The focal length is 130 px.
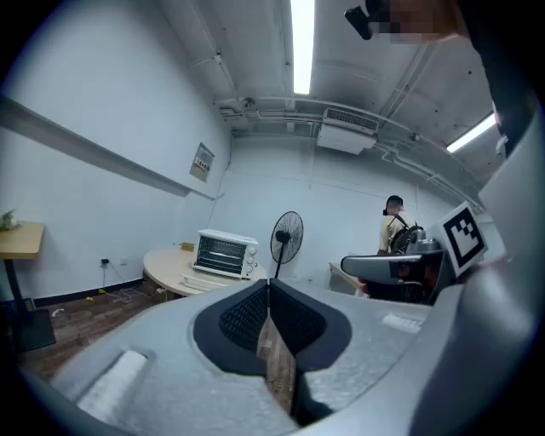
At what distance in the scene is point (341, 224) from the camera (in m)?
2.19

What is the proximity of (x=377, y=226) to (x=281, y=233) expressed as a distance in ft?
6.38

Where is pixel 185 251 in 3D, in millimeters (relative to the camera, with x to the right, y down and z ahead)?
(-792, 337, 1073)

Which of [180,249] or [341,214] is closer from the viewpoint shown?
[180,249]

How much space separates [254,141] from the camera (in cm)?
264.4

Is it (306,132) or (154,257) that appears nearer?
(154,257)

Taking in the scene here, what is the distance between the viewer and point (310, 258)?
85.95 inches

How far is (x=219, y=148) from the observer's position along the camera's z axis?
2289 millimetres

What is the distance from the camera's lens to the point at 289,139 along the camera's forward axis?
253.4cm

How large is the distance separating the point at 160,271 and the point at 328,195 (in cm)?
255.2

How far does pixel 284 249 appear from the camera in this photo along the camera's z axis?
1940 millimetres

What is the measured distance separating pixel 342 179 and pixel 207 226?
9.403 feet

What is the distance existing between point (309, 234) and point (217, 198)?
195.0 centimetres

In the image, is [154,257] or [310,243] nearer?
[154,257]

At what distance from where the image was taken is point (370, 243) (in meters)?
2.05

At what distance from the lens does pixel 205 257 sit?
0.85 metres

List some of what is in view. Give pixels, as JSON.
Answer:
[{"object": "person", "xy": [395, 226]}]

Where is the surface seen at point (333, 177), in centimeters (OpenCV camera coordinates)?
(126.8, -76.3, 231.9)
